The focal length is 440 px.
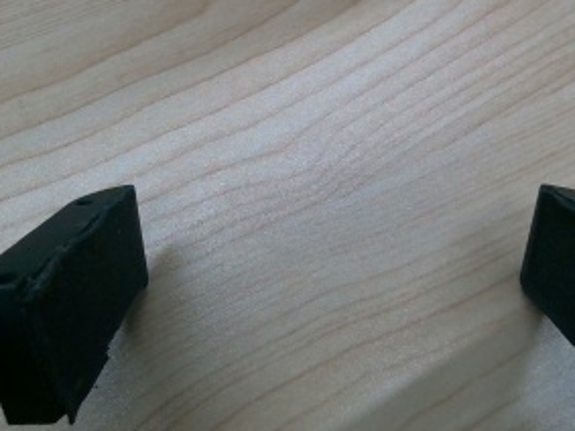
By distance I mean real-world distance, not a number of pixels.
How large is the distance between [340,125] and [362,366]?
0.063 metres

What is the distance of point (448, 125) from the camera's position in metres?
0.120

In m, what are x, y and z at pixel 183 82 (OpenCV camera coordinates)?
(-0.029, -0.038, 0.127)

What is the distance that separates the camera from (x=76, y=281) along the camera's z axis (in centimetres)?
6.9

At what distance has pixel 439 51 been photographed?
0.426 feet

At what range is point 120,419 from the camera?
94 millimetres

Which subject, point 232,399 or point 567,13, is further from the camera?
point 567,13

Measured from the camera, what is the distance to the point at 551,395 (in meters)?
0.093

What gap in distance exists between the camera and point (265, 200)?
112 millimetres

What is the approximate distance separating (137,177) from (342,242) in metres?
0.055

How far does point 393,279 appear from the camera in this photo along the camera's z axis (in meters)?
0.104

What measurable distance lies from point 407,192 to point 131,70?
85mm

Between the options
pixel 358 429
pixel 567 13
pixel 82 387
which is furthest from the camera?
pixel 567 13

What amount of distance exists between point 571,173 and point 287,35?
0.291ft

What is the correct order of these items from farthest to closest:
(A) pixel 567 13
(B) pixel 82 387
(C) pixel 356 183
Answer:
1. (A) pixel 567 13
2. (C) pixel 356 183
3. (B) pixel 82 387

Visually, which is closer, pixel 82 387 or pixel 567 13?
pixel 82 387

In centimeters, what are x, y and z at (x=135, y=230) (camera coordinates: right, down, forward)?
(-3.0, 0.3, 8.8)

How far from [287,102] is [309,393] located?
7.6 cm

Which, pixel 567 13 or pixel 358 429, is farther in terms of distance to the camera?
pixel 567 13

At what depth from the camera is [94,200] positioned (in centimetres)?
8.3

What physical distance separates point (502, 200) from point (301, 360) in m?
0.065

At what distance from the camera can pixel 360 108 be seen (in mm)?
122

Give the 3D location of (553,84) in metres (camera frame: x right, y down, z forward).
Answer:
(0.077, -0.038, 0.125)
